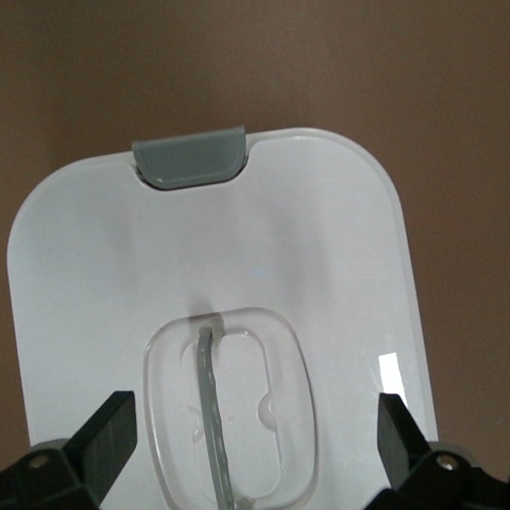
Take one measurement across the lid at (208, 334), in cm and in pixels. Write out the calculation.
True span ≈ 23.1 cm
Opposite edges: (20, 362), (416, 305)
Apparent span = √((416 - 20)² + (362 - 305)²) = 400 px
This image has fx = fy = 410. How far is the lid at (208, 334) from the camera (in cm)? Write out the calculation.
Depth = focal length · true span / apparent span = 410 · 23.1 / 400 = 23.7 cm
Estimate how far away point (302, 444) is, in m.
0.24
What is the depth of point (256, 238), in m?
0.24
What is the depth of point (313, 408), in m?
0.24
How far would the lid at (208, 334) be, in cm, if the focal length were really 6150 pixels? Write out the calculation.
Depth = focal length · true span / apparent span = 6150 · 23.1 / 400 = 355.2 cm
